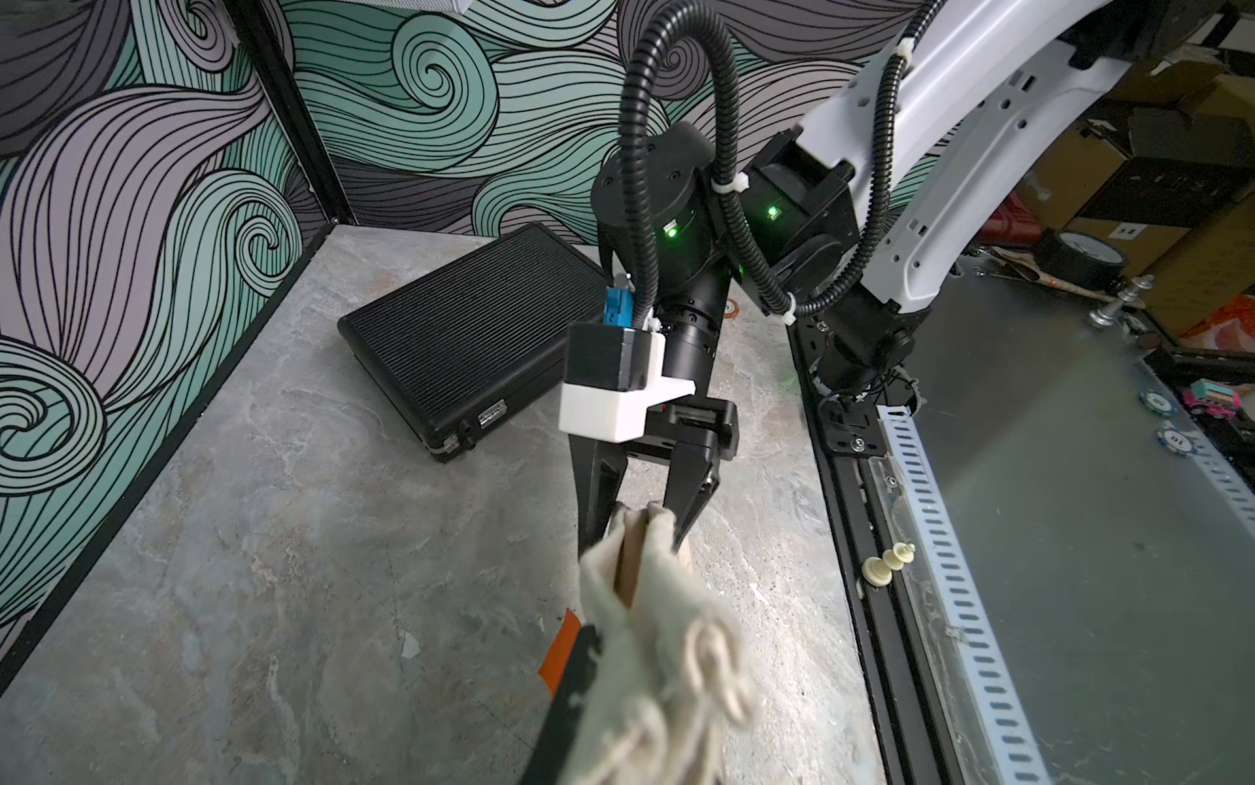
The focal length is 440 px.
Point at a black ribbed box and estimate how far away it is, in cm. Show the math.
Pixel: (459, 341)
Opposite edges: (388, 396), (578, 251)
Span in pixels = sqrt((578 - 388)**2 + (396 - 251)**2) = 239 px
True span ~ 29.1 cm
Distance from the camera = focal length * true span / span in pixels = 440 * 29.1 / 239 = 53.6 cm
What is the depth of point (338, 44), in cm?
57.6
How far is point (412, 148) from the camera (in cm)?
67.4
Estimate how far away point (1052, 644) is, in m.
0.400
